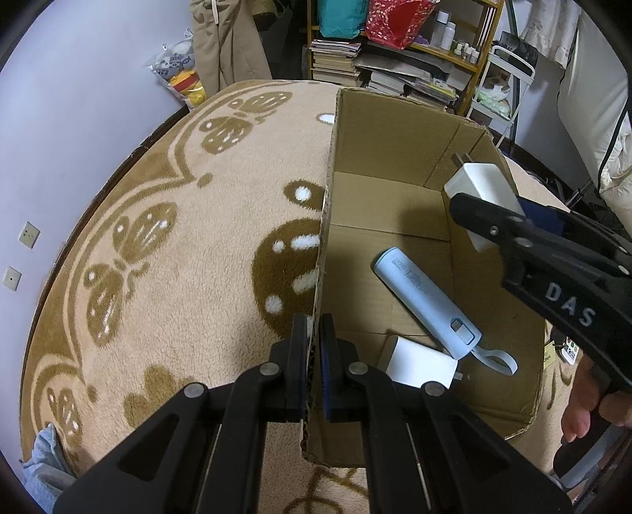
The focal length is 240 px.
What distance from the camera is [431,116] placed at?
0.545 ft

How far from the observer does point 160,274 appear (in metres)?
0.22

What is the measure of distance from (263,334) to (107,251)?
0.24 metres

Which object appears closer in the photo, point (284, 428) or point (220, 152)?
point (284, 428)

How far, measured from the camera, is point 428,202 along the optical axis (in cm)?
24.8

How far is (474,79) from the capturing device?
0.58 metres

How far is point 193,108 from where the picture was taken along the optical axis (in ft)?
2.81

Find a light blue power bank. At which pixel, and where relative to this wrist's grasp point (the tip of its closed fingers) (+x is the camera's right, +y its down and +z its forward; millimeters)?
[428, 299], offset (91, -2, 44)

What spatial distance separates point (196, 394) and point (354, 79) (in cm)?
109.3

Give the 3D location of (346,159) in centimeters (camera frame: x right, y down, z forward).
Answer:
(3.5, -10.2, 23.8)

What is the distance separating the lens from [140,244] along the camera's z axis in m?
0.23

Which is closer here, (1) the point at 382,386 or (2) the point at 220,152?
(1) the point at 382,386

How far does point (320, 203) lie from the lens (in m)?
0.25

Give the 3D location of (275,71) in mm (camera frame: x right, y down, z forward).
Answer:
(-167, -848, 863)

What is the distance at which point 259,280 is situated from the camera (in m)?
0.21

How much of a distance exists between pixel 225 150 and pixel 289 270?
200 millimetres

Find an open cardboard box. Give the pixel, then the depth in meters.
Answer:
[380,141], 0.207 meters

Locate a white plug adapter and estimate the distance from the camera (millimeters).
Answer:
(479, 190), 109 millimeters

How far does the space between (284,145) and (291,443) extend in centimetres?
32.6

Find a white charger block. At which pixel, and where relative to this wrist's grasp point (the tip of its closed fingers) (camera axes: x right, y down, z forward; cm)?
[418, 363], offset (8.0, 4.4, 3.0)

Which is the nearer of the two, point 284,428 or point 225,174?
point 284,428
